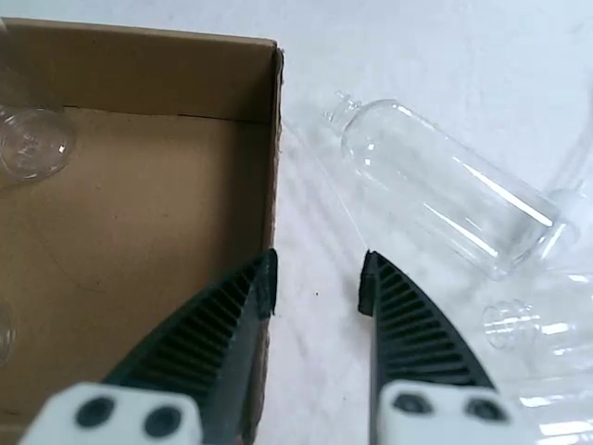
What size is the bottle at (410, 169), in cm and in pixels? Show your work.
Actual size: about 13.2 cm
Edge pixels: (325, 115), (540, 253)
Size in pixels = sqrt((540 - 325)^2 + (253 - 115)^2) = 255 px
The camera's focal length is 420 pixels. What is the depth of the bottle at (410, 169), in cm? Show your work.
Distance from the camera = focal length * actual size / size in pixels = 420 * 13.2 / 255 = 21.7 cm
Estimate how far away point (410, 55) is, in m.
0.26
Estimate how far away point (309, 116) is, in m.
0.24
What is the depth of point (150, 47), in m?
0.18
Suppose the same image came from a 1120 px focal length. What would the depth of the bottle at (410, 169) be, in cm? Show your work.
Distance from the camera = focal length * actual size / size in pixels = 1120 * 13.2 / 255 = 58.0 cm
